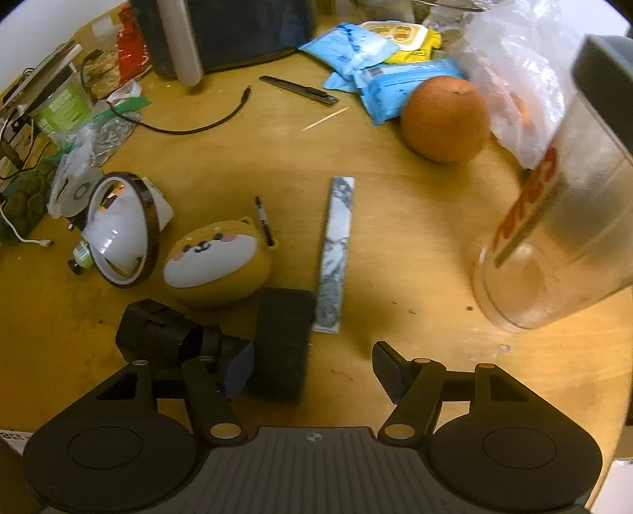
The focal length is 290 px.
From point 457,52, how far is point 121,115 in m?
0.425

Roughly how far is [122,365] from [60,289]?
0.413 feet

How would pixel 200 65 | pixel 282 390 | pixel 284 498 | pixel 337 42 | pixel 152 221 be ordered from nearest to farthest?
pixel 284 498
pixel 282 390
pixel 152 221
pixel 200 65
pixel 337 42

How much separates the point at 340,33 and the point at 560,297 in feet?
1.258

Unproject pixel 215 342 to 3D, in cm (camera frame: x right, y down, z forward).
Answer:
(-5.2, 3.6, 14.9)

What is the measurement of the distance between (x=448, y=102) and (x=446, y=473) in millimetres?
233

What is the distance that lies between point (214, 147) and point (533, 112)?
1.007 feet

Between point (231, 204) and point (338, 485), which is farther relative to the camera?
point (231, 204)

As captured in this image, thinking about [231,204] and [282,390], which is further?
[231,204]

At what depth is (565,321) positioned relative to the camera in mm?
166

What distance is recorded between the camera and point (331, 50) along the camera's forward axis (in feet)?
0.945

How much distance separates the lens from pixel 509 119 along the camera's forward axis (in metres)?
0.214

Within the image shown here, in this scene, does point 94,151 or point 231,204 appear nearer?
point 231,204

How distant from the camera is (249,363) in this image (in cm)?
14.1

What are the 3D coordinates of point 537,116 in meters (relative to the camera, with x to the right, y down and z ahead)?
(0.195, -0.139, 0.175)

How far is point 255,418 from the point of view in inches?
6.48

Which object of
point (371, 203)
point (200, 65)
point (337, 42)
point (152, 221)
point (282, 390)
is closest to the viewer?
point (282, 390)

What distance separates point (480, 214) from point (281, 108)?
224mm

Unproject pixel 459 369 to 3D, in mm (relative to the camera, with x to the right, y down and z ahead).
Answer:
(92, 60, 165)

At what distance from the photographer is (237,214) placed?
0.226 m

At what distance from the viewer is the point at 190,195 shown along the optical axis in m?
0.240

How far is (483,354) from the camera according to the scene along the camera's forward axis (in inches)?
6.58

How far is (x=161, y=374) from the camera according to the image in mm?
88
